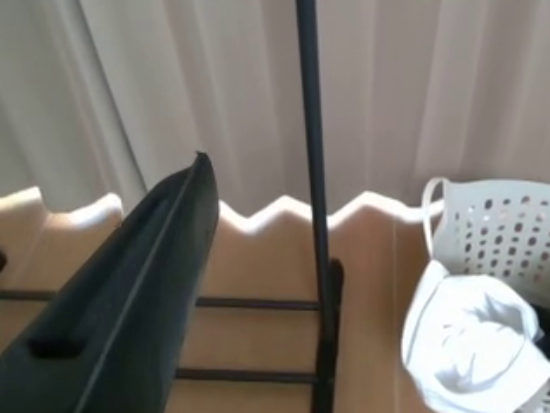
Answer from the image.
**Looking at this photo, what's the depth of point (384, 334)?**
~115.1 cm

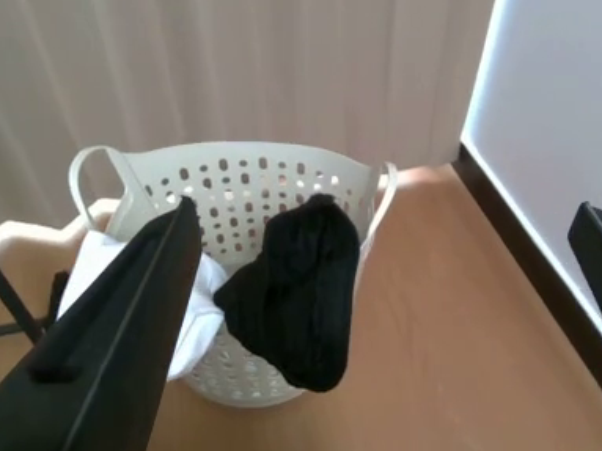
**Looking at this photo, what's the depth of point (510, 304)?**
~102.4 cm

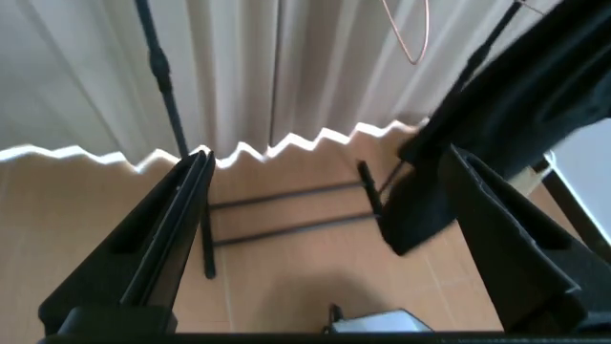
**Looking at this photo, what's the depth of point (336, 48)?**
~114.6 cm

